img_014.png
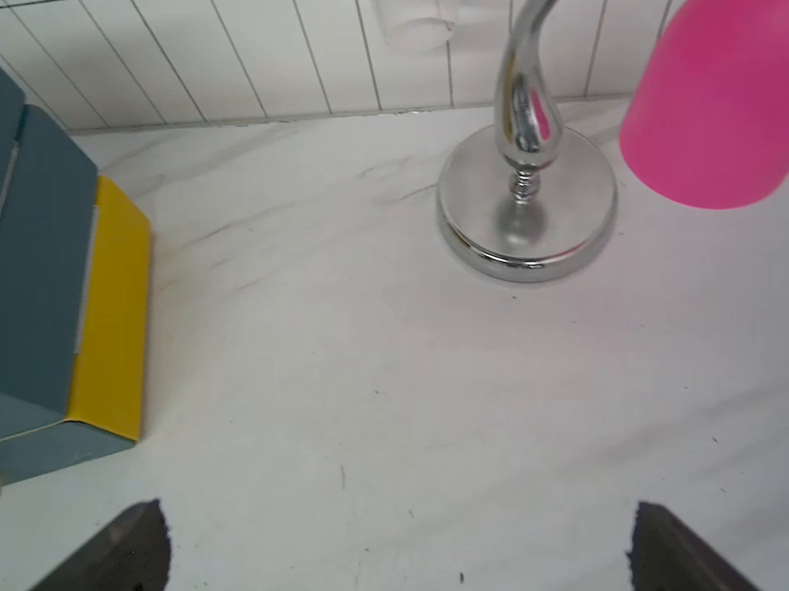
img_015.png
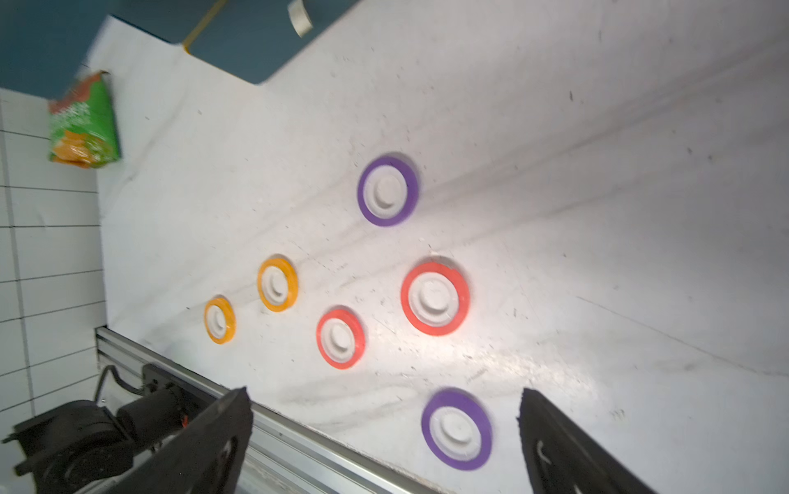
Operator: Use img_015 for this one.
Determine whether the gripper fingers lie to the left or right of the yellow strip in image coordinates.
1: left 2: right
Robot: 2
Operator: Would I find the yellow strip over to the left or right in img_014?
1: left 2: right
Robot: 1
